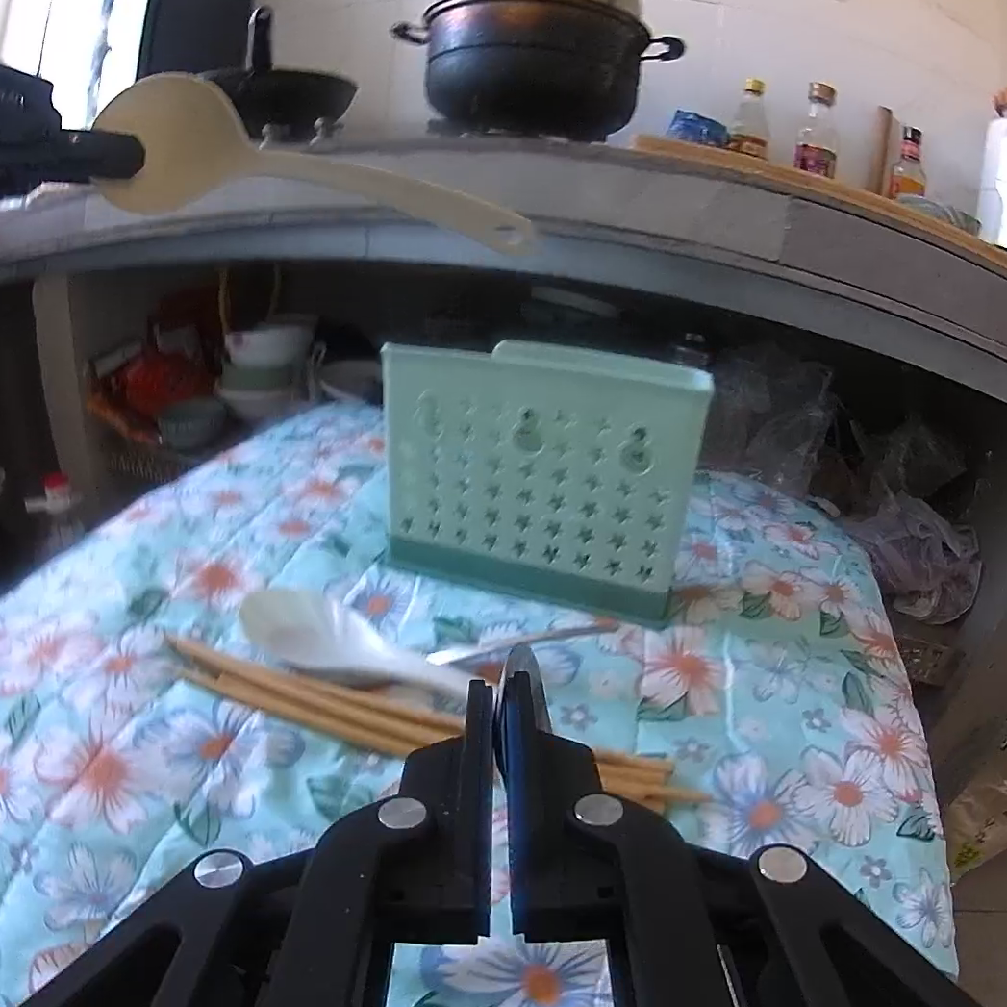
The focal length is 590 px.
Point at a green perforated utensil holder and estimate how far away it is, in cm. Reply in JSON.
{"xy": [540, 470], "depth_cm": 32.5}
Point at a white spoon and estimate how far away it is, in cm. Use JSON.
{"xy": [198, 144], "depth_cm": 16.0}
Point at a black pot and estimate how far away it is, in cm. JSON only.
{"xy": [524, 62], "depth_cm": 47.8}
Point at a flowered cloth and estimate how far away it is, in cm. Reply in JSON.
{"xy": [43, 774], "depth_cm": 19.0}
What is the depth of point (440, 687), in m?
0.276
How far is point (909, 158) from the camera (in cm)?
59.8
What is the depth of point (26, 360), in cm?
104.2
